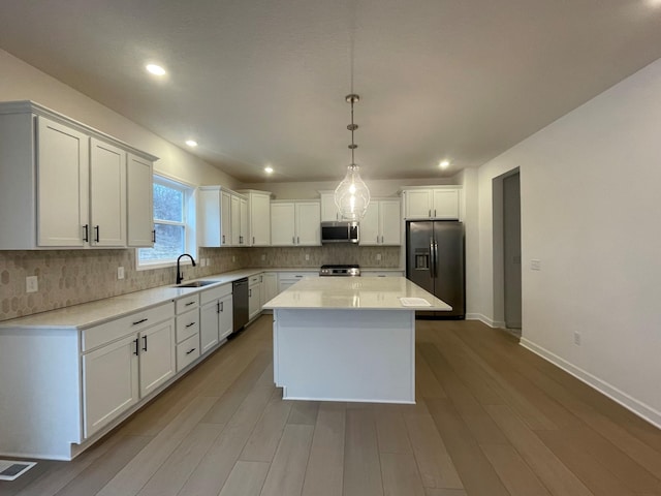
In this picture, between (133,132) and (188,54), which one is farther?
(133,132)

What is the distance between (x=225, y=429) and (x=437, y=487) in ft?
4.77

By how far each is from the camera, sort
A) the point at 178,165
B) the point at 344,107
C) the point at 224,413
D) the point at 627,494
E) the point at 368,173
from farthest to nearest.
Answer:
the point at 368,173, the point at 178,165, the point at 344,107, the point at 224,413, the point at 627,494

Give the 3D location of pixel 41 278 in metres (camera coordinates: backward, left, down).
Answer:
(-2.19, 2.10, 0.22)

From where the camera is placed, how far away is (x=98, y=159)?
7.71 ft

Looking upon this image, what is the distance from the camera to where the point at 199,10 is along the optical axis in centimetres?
167

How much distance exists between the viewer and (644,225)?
231 centimetres

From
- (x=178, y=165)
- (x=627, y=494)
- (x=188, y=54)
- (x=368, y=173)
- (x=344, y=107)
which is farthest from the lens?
(x=368, y=173)

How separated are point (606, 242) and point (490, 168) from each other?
2.40 m

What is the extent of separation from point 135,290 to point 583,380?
456 centimetres

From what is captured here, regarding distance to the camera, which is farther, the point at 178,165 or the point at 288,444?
the point at 178,165

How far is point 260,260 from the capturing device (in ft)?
20.4

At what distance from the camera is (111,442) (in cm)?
206

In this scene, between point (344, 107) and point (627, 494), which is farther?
point (344, 107)

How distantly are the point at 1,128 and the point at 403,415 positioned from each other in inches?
133

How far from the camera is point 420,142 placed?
3.84m

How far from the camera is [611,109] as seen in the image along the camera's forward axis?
8.40ft

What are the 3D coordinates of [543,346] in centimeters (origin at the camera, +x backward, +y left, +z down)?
(-347, -246, 114)

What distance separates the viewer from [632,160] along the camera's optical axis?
2.40 meters

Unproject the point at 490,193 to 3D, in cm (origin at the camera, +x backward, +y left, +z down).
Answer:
(-473, -251, -85)

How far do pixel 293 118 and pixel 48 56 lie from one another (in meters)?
1.86

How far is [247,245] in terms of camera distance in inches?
213

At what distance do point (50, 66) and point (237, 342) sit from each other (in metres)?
3.35
